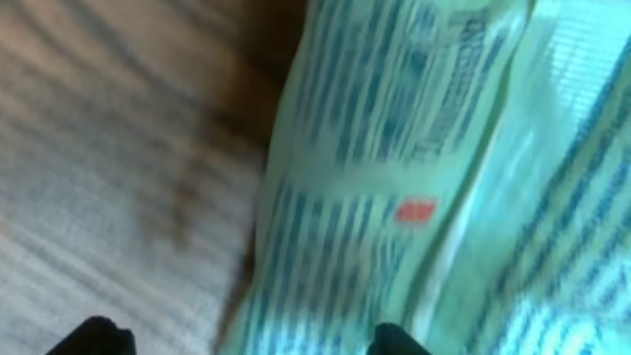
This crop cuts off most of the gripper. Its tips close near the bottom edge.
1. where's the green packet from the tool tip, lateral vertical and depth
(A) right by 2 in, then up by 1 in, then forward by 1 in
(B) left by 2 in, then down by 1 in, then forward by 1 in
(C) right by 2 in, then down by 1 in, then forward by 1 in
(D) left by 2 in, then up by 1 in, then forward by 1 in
A
